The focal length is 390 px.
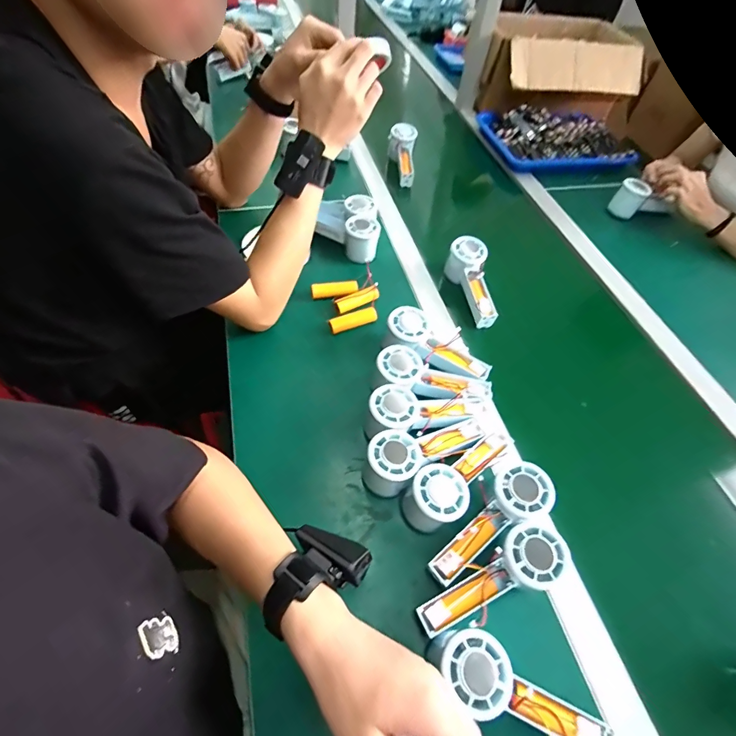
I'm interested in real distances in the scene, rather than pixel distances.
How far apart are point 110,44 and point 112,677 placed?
20.40 inches

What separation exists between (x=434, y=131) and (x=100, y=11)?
1.574 m

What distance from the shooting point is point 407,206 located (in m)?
1.854

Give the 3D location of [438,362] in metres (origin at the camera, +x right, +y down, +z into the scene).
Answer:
(0.093, -0.008, 0.512)

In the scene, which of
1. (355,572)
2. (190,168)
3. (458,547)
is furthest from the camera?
(190,168)

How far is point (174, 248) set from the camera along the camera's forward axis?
1.378 feet

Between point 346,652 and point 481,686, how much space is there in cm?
11.8

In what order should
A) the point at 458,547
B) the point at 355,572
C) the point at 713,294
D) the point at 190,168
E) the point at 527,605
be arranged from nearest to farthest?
the point at 355,572
the point at 458,547
the point at 527,605
the point at 190,168
the point at 713,294

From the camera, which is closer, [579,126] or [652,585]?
[652,585]

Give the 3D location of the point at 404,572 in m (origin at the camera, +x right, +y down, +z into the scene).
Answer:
(0.038, 0.211, 0.404)

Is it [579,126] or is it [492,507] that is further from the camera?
[579,126]

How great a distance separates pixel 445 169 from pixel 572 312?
27.36 inches

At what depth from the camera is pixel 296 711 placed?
395 mm

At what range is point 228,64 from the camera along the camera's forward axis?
106.8 cm

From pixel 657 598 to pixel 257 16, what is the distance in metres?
1.931

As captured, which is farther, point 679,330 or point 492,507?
point 679,330

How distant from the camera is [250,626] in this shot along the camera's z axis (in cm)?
45.3

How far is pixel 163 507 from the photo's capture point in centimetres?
32.7

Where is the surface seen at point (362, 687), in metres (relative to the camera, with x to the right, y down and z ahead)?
(-0.004, 0.213, 0.260)

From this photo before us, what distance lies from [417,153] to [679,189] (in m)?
1.248

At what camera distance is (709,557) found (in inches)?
19.30

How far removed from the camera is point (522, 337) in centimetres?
103.2

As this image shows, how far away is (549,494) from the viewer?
1.304ft
